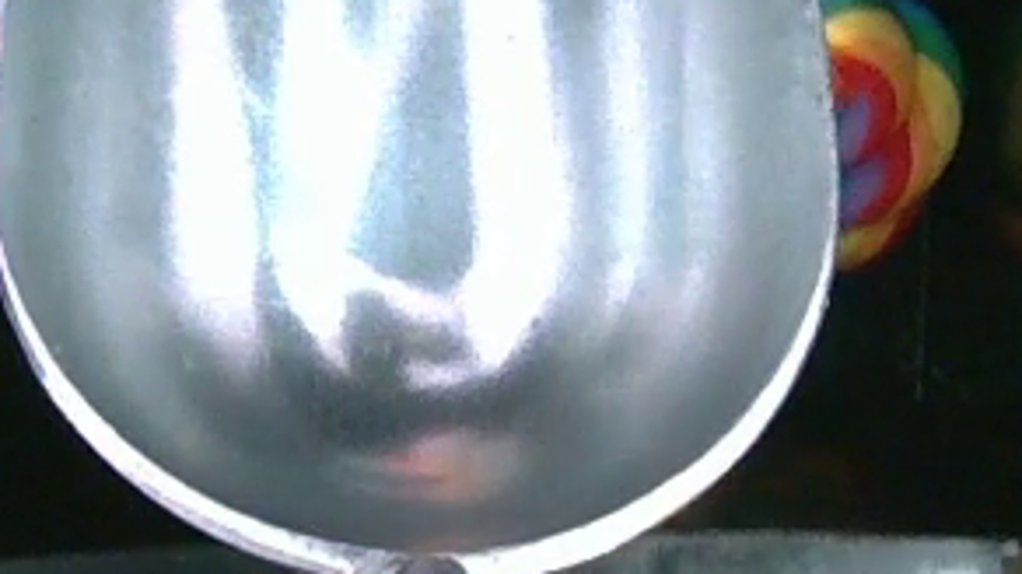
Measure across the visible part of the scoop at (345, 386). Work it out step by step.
True span ≈ 4.8 cm
Edges: (47, 386), (785, 386)
Span in pixels = 785 − 47 = 738 px
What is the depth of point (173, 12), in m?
0.106
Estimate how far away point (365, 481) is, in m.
0.094
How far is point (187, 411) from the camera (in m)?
0.094
